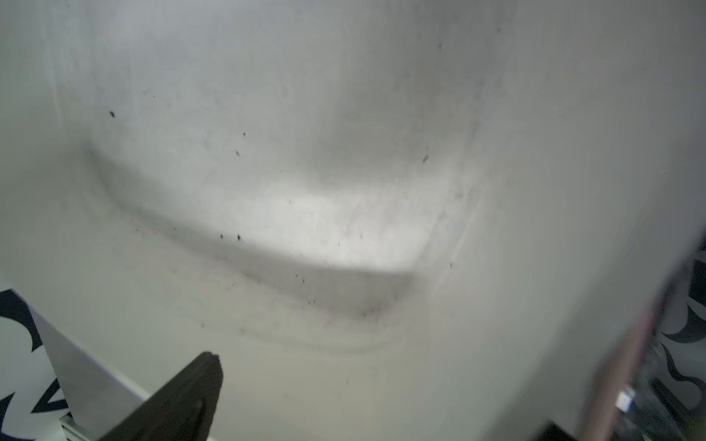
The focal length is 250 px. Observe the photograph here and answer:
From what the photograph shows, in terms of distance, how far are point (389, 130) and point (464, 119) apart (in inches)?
1.32

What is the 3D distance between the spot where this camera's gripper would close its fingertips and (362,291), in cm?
5.7

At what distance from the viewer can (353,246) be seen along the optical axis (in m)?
0.145

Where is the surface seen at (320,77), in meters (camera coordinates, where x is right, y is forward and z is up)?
(-0.013, 0.127, 0.069)

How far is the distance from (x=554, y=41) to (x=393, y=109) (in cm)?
6.2

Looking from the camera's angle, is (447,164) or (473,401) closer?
(473,401)

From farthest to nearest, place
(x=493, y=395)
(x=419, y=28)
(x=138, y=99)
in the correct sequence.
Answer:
(x=138, y=99) > (x=419, y=28) > (x=493, y=395)

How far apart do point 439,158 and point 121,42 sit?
22.2 centimetres

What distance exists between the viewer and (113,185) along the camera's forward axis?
0.216 m

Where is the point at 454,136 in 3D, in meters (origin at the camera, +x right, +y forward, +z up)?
(0.049, 0.112, 0.036)

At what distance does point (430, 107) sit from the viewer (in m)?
0.113

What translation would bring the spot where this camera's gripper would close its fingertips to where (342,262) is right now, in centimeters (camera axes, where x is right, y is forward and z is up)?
(-0.2, 5.5, 2.8)

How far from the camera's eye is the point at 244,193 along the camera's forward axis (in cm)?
16.3

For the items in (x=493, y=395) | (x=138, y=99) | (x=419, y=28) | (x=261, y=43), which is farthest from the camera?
(x=138, y=99)

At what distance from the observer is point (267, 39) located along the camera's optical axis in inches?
5.17

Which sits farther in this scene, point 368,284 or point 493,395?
point 368,284

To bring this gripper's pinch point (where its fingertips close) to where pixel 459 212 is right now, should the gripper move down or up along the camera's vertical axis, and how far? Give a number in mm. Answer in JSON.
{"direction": "up", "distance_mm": 55}

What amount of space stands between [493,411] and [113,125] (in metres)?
0.285

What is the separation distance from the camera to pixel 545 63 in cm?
9.4

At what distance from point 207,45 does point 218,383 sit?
16.5cm

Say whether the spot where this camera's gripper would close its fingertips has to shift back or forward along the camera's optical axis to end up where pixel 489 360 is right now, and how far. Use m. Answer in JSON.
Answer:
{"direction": "forward", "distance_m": 0.035}

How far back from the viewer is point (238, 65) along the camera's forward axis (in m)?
0.141

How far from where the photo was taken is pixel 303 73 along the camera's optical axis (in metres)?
0.129

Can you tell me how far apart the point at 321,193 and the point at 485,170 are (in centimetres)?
8.3

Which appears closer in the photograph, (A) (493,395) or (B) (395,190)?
(A) (493,395)

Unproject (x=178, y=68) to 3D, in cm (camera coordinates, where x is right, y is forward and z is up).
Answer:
(-10.7, 15.7, 9.1)

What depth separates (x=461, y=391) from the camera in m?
0.140
